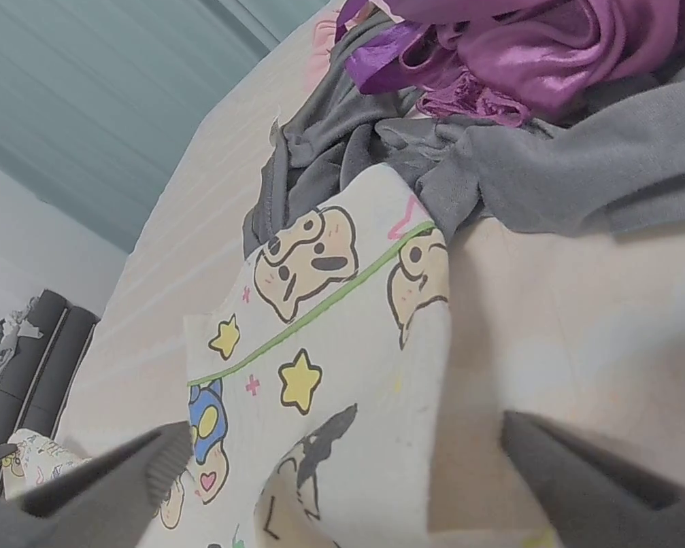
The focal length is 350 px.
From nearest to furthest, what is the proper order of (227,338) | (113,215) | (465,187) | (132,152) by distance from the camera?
1. (465,187)
2. (227,338)
3. (132,152)
4. (113,215)

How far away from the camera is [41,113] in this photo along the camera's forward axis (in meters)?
1.276

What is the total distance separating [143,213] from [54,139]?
639 mm

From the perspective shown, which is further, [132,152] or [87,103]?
[132,152]

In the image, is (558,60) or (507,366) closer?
(558,60)

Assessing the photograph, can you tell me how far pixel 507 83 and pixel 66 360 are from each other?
2.107m

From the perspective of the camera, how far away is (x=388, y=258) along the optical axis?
11.3cm

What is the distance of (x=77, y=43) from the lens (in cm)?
107.0

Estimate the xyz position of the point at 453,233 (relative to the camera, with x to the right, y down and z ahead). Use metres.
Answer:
(0.040, -0.014, 0.123)

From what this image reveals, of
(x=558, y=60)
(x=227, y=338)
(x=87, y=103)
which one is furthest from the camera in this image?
(x=87, y=103)

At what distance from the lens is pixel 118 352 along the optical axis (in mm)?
374

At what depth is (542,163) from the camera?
0.087 m

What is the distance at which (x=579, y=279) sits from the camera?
0.307ft

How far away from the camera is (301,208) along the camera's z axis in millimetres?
165

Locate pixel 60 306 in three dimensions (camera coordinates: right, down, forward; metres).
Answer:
(-1.528, 0.200, 1.588)

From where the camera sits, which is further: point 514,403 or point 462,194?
point 462,194

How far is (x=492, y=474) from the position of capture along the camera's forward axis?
8.5 centimetres

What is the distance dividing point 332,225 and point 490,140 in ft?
0.211

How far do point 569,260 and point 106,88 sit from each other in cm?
180.1

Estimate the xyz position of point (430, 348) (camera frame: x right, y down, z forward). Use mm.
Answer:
(22, 19, 87)

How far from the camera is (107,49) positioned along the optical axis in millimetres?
1114

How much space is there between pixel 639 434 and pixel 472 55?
0.405 feet

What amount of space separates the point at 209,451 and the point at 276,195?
0.125 metres
